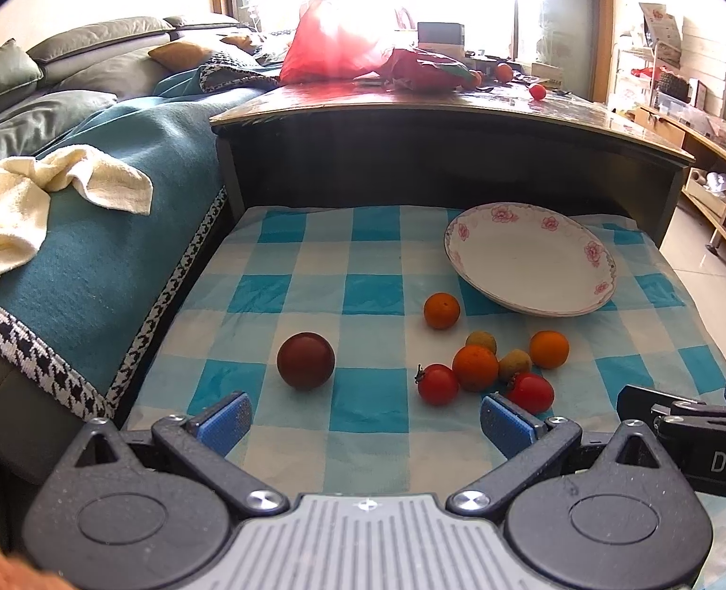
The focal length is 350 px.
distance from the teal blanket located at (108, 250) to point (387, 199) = 32 centimeters
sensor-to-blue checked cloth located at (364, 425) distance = 23 centimeters
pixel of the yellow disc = no yellow disc visible
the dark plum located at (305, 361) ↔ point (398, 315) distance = 10 centimeters
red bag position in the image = (335, 41)
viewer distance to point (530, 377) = 22 centimeters
